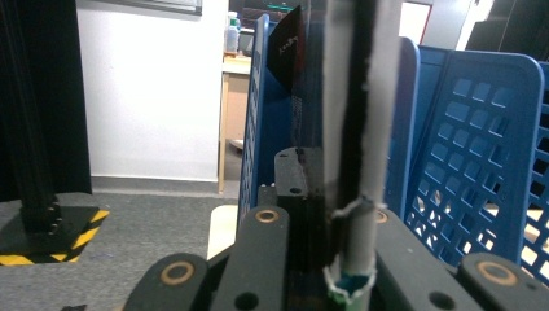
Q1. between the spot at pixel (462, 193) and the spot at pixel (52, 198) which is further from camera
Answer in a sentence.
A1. Comparing the spot at pixel (52, 198) and the spot at pixel (462, 193), the more distant object is the spot at pixel (52, 198).

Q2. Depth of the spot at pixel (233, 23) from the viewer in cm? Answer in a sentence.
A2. The estimated depth of the spot at pixel (233, 23) from the camera is 132.8 cm.

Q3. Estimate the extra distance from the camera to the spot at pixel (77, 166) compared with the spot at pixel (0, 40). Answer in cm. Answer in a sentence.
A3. The depth offset of the spot at pixel (77, 166) relative to the spot at pixel (0, 40) is 36.7 cm.

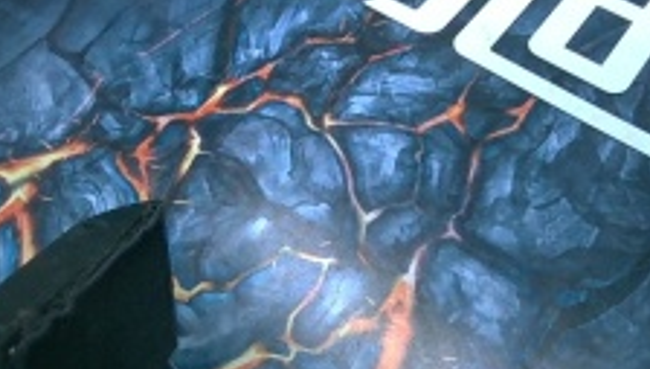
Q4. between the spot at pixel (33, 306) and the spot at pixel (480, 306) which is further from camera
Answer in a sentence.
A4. Comparing the spot at pixel (480, 306) and the spot at pixel (33, 306), the more distant object is the spot at pixel (480, 306).

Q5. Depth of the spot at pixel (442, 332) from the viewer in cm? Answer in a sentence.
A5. The estimated depth of the spot at pixel (442, 332) from the camera is 9.7 cm.

